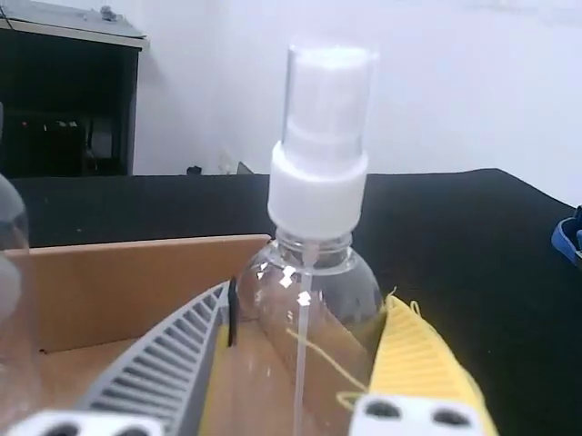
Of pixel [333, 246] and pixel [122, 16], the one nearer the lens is pixel [333, 246].
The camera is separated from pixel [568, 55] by 0.530 m.
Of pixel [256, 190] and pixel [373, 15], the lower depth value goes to pixel [256, 190].
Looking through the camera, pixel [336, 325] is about 0.104 m away.
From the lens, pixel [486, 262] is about 0.347 m away.
